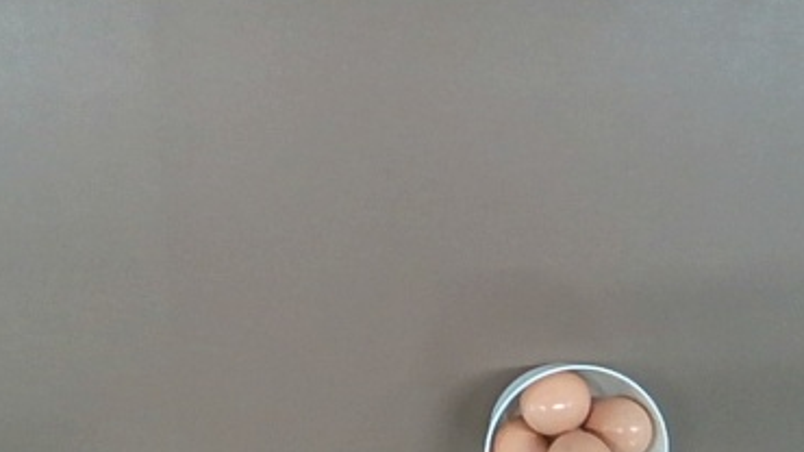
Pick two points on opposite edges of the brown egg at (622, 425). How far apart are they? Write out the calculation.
Real size ≈ 4.2 cm
Opposite edges: (597, 400), (646, 449)
Apparent size = √((646 − 597)² + (449 − 400)²) = 69 px
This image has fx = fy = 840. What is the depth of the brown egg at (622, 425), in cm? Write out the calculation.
Distance from the camera = focal length × real size / apparent size = 840 × 4.2 / 69 = 51.1 cm
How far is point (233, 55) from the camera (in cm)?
54.9
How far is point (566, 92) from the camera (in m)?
0.553
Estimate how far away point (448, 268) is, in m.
0.566
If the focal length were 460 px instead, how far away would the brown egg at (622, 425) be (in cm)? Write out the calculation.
Distance from the camera = focal length × real size / apparent size = 460 × 4.2 / 69 = 28.0 cm
